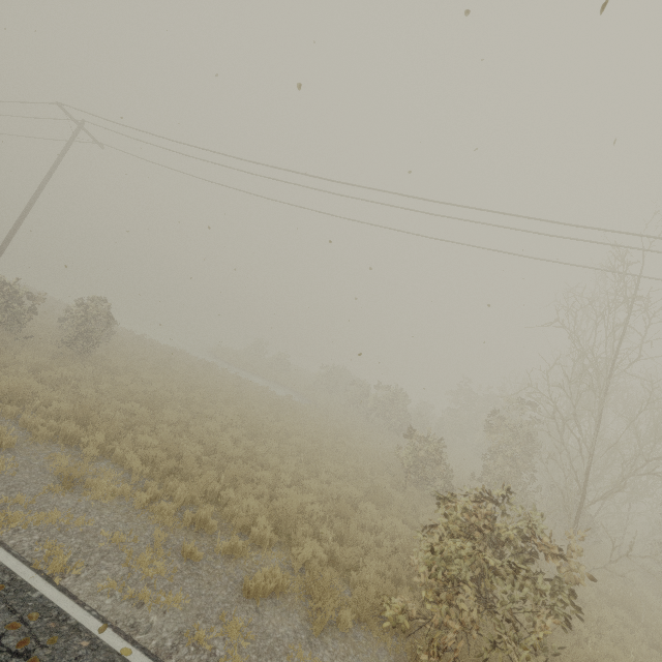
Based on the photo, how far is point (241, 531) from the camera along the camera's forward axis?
7.82 meters

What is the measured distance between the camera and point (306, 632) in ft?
18.6

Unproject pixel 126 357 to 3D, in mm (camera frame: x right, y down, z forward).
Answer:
(-12498, 1614, 20250)

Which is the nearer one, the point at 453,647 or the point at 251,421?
the point at 453,647

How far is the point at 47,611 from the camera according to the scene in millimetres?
4434

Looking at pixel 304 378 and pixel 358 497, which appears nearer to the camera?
pixel 358 497

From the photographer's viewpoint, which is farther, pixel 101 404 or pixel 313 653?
pixel 101 404

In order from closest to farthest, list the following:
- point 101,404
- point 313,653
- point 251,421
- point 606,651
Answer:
point 313,653 < point 606,651 < point 101,404 < point 251,421

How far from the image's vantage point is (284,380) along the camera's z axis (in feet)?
105

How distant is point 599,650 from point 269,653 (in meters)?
7.31

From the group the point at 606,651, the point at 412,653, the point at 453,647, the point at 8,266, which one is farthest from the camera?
the point at 8,266

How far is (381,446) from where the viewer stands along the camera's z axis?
19266mm

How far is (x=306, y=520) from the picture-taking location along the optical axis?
8672 mm

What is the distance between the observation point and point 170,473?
9.51m

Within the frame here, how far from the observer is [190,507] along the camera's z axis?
26.3 feet

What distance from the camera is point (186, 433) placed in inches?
469

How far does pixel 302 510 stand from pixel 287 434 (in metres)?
6.60

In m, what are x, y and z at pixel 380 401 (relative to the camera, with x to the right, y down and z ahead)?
(3.59, 5.17, 24.17)

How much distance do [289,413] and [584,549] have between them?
14636 millimetres

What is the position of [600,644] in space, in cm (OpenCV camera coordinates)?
(654, 762, 804)
